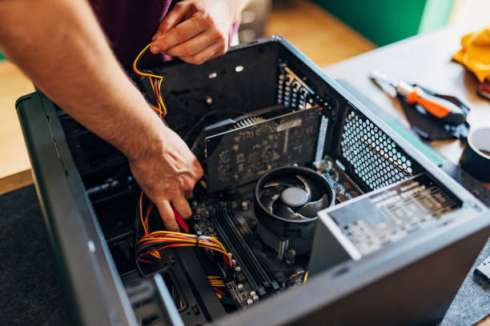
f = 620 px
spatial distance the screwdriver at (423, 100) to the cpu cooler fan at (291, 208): 37 centimeters.
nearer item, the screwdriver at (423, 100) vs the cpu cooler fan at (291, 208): The cpu cooler fan.
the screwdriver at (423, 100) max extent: 17 centimeters.
